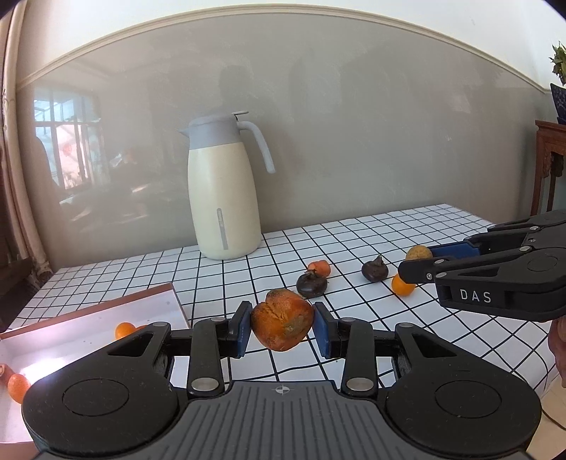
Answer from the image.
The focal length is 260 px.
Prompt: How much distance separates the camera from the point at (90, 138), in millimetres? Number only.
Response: 473

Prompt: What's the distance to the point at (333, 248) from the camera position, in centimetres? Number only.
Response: 51.2

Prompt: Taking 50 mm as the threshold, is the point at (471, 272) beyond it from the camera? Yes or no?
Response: Yes

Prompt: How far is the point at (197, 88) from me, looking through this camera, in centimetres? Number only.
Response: 49.6

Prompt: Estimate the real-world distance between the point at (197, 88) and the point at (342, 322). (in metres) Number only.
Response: 0.587

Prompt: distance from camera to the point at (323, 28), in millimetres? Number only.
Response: 486

